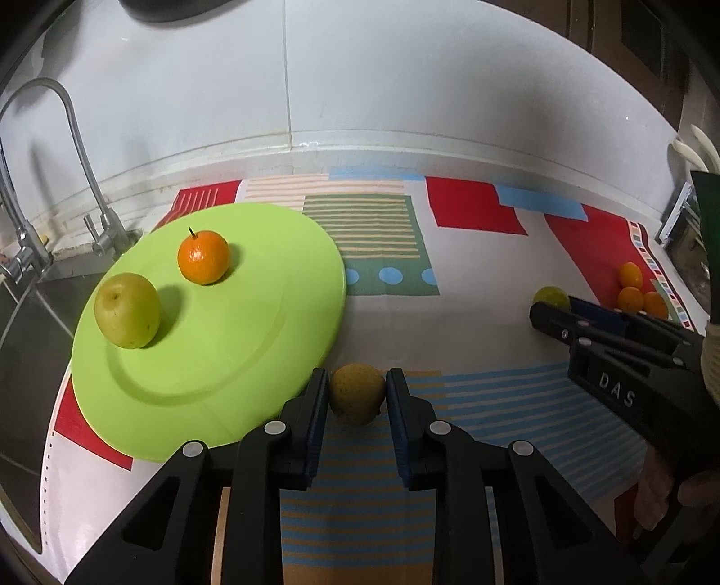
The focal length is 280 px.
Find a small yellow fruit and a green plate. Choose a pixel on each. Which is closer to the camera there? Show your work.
Small yellow fruit: at (356, 384), depth ≈ 11.1 cm
Green plate: at (236, 346), depth ≈ 15.2 cm
Compare the depths: 11.1 < 15.2
Closer to the camera: small yellow fruit
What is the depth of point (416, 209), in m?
0.26
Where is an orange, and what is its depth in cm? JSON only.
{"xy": [203, 254], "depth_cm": 16.4}
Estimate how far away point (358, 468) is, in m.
0.12
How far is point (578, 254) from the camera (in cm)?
23.0
